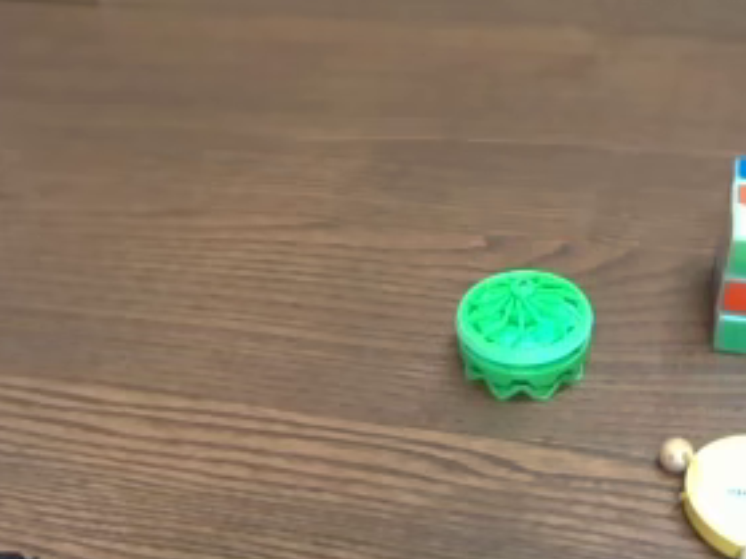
> Determine whether the green toy seen at column 525, row 314 is narrower than 11 centimeters. True or false?
True.
